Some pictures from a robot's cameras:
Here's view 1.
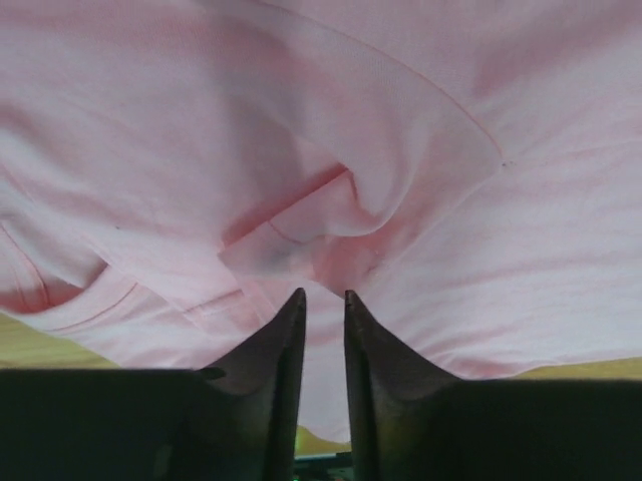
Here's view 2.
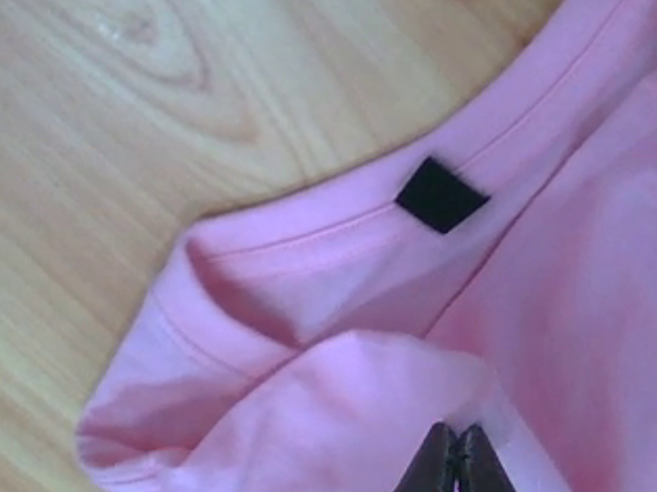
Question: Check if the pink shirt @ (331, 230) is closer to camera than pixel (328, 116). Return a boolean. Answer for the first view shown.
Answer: false

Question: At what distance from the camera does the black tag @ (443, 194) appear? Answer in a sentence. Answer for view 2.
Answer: The distance between the camera and the black tag @ (443, 194) comes out to 21.9 cm.

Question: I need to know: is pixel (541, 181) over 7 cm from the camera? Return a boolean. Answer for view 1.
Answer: true

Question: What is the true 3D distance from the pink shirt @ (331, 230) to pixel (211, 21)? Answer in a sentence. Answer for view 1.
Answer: Taking depth into account, the pink shirt @ (331, 230) and pixel (211, 21) are 7.7 cm apart.

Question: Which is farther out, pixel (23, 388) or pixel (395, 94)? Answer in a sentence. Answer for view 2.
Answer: Between pixel (395, 94) and pixel (23, 388), the one that lies farther from the camera is pixel (23, 388).

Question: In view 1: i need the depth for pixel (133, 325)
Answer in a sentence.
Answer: The camera is separated from pixel (133, 325) by 22.1 cm.

